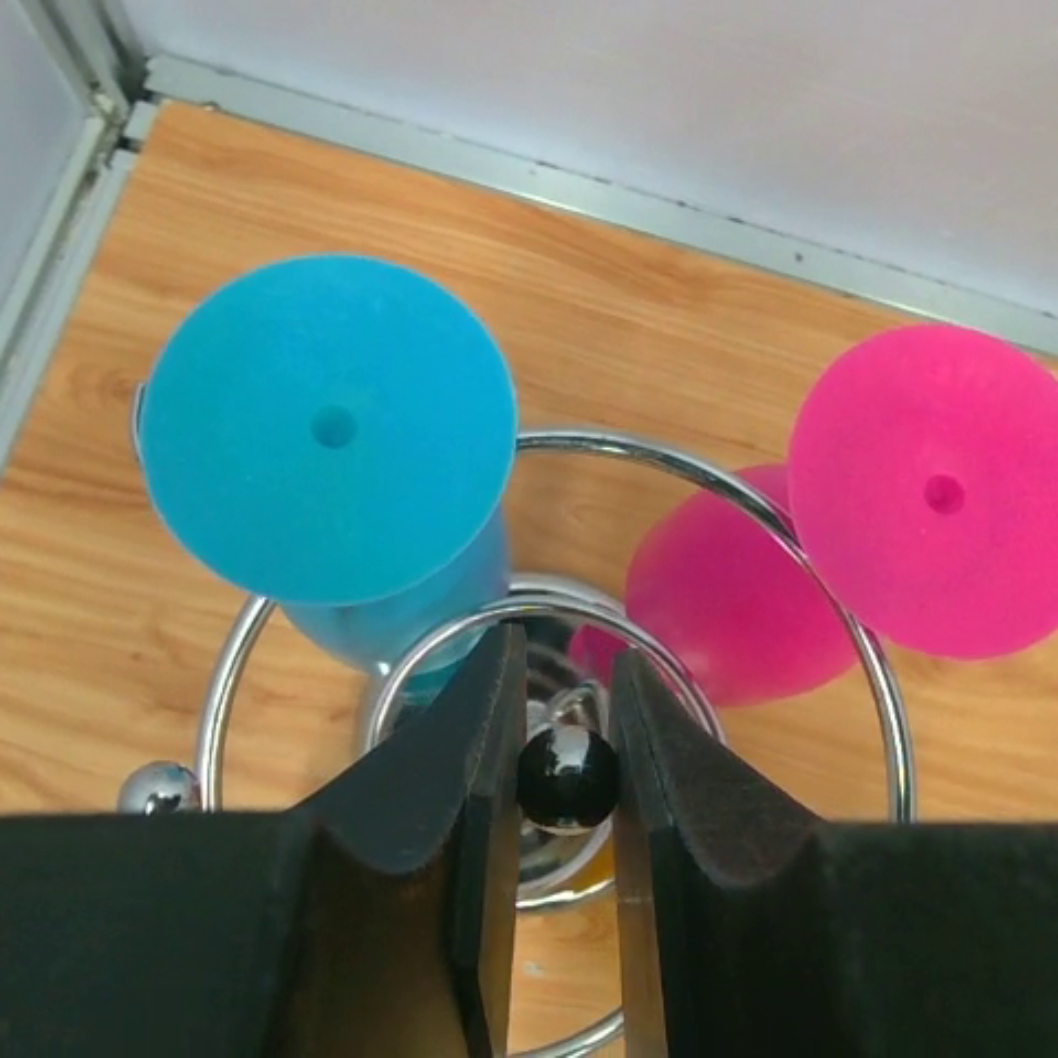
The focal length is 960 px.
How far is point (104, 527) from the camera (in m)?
0.42
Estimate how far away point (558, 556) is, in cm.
44.0
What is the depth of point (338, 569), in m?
0.18
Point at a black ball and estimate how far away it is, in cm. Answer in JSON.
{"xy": [565, 765], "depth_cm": 11.6}
